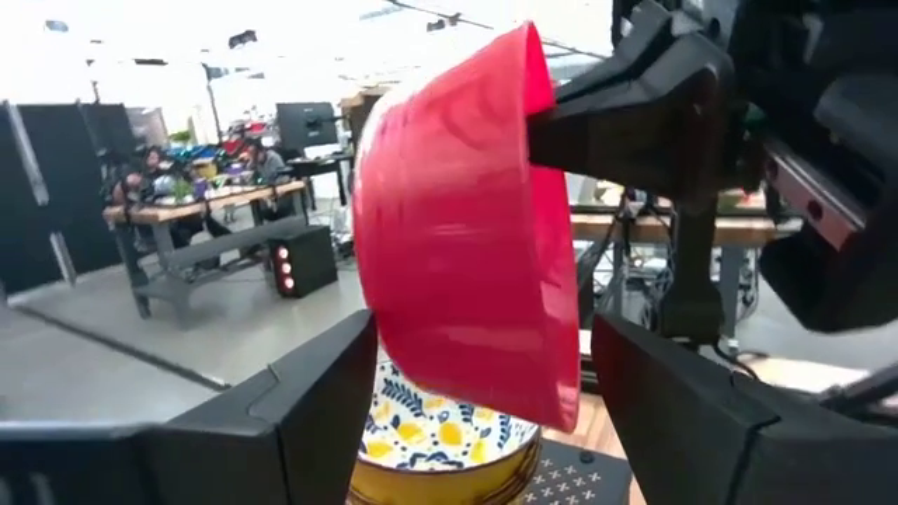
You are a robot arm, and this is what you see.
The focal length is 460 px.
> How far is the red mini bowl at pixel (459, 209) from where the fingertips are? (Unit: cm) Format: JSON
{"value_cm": 3.2}
